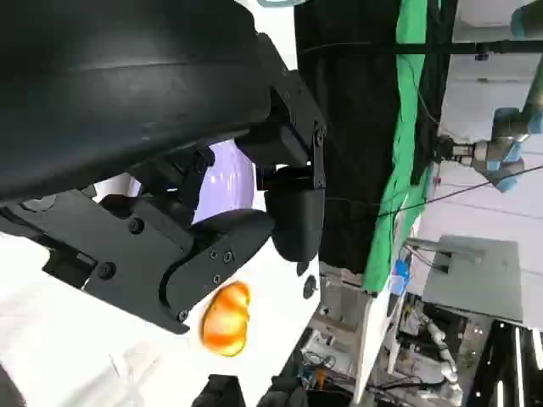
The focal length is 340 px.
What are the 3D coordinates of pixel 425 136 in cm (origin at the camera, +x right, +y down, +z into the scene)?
(51.6, -23.5, 114.9)

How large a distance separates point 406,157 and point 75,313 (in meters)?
0.952

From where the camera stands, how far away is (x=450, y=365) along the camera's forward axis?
1.847 metres

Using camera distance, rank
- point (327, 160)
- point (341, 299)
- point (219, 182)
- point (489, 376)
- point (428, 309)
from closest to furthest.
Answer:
1. point (219, 182)
2. point (327, 160)
3. point (428, 309)
4. point (341, 299)
5. point (489, 376)

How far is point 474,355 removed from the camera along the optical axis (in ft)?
16.610

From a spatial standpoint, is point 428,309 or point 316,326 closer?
point 316,326

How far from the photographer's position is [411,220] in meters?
1.375

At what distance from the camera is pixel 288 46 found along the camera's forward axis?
52.6 centimetres

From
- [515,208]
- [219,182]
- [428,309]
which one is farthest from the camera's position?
[428,309]

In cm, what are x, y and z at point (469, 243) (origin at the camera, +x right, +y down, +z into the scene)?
(88.7, 17.9, 151.9)

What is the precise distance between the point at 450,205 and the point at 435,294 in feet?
2.790

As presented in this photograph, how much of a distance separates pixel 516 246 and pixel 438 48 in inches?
45.07

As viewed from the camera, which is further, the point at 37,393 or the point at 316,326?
the point at 316,326

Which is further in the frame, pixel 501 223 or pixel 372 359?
pixel 501 223

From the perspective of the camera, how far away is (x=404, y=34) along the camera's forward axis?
78.8 centimetres

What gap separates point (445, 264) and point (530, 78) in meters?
1.020

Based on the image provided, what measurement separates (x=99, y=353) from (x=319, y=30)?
2.832 feet

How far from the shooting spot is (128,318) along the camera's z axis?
1.107 feet

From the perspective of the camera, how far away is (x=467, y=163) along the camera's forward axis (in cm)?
124.8

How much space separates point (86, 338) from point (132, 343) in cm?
5.8

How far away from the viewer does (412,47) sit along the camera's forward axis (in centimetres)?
77.1

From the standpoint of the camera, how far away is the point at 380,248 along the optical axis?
1.030 metres

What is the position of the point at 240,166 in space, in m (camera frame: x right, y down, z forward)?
(-0.046, -0.050, 0.441)
